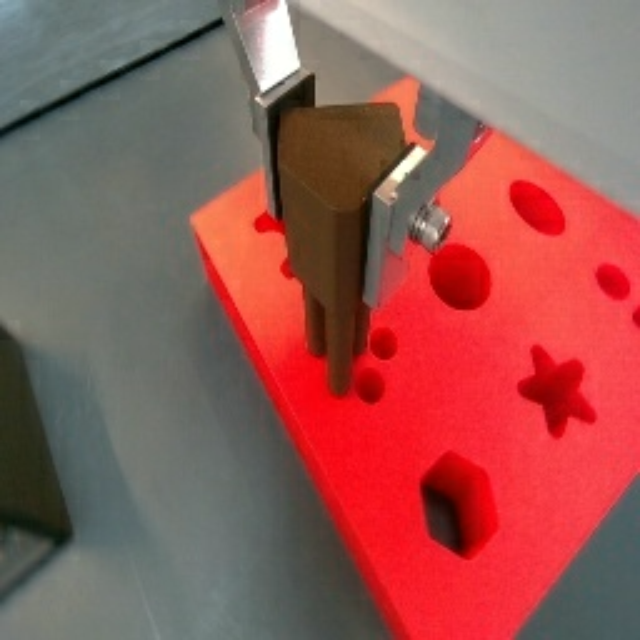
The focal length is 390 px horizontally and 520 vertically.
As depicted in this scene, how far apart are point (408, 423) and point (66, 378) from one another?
21.9 cm

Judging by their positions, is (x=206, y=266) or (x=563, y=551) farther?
(x=206, y=266)

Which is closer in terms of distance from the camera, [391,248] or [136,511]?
[391,248]

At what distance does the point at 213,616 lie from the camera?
0.662 ft

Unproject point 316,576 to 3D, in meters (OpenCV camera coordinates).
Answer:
(0.002, 0.103, 0.209)

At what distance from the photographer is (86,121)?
35.3cm

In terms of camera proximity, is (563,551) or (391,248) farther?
(563,551)

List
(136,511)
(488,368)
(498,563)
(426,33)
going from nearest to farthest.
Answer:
(426,33) < (498,563) < (488,368) < (136,511)

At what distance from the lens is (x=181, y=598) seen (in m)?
0.205

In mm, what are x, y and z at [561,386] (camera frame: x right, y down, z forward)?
(134, 27, 208)

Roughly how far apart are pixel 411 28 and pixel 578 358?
0.184 metres

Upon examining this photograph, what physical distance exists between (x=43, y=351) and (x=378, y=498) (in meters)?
0.234

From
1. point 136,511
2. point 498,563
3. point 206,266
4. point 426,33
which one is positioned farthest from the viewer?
point 206,266

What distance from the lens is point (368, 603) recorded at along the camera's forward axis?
0.667ft

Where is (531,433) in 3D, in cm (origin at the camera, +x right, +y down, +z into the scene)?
(10.5, 4.1, 18.6)

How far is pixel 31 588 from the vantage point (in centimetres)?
20.8

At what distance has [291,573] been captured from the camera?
20.9cm

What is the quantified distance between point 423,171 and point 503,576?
13.5 cm

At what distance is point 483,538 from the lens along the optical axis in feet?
0.584

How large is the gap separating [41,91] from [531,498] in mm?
446

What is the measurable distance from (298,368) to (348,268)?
0.081 m

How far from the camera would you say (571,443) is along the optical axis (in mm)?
184

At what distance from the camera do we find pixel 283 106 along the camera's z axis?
13.2 cm
